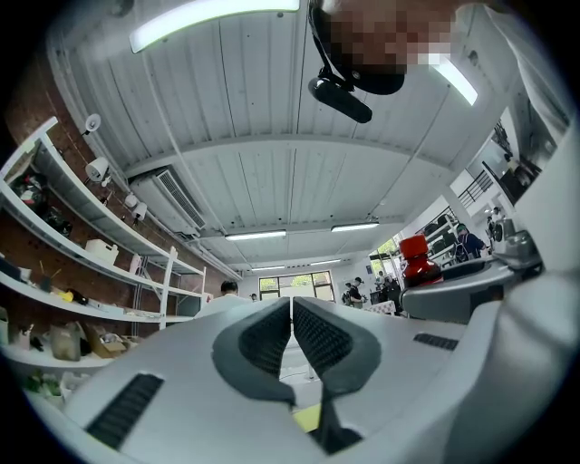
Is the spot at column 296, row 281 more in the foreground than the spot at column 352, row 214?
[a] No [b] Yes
[a]
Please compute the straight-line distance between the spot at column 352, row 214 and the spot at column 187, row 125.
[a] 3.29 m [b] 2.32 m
[a]
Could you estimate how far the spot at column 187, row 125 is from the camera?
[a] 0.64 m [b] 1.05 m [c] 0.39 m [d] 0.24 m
[b]
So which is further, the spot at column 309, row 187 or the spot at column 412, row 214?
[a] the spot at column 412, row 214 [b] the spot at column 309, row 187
[a]
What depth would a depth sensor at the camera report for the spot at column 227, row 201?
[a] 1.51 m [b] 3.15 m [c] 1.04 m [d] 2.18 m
[d]
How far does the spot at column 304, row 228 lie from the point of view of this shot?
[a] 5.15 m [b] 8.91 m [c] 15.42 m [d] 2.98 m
[d]
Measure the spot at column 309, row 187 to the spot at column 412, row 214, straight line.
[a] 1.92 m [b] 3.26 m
[b]
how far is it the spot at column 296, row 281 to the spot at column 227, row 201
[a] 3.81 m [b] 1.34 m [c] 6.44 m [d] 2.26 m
[a]
